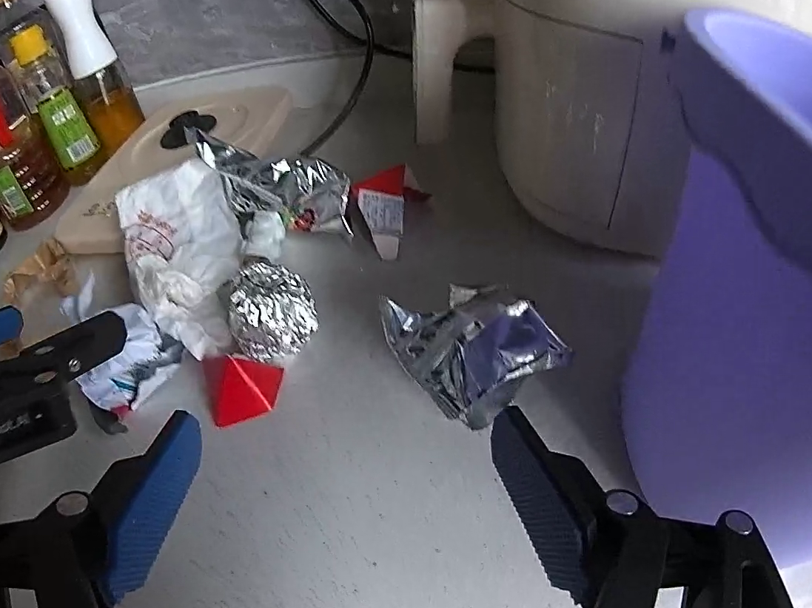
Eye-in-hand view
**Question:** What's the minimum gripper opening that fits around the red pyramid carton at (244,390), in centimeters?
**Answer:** around 3.8 cm

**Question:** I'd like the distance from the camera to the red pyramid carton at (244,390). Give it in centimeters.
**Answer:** around 20.3 cm

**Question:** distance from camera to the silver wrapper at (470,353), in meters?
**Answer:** around 0.172 m

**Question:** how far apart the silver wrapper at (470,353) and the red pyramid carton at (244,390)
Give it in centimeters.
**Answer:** around 10.2 cm

